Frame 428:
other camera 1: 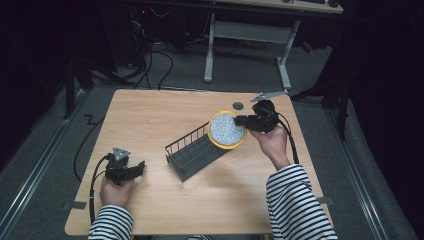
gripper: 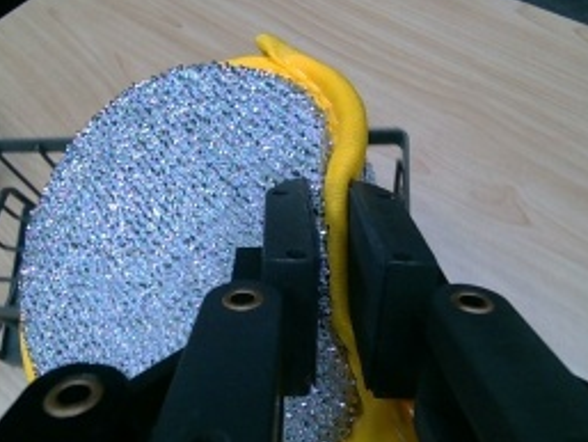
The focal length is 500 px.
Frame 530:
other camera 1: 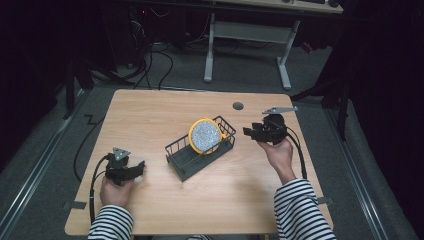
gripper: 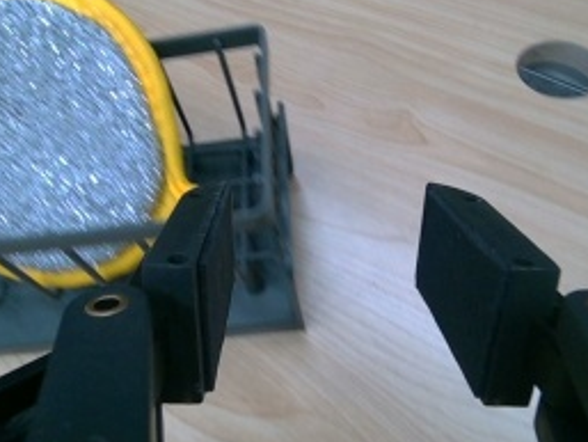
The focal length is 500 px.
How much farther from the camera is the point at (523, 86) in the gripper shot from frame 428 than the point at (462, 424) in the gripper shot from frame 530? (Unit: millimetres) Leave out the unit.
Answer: 142
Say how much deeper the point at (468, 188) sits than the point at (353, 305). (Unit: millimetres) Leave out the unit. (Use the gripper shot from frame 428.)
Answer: 220
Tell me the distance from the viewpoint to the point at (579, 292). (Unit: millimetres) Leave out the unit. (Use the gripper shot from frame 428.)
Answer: 274
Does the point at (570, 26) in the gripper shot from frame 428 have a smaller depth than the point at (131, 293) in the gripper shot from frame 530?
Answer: No
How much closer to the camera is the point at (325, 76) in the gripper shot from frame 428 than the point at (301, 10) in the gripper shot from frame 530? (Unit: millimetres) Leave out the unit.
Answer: 219
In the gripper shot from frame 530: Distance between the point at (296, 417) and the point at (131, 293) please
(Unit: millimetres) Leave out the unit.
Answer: 165
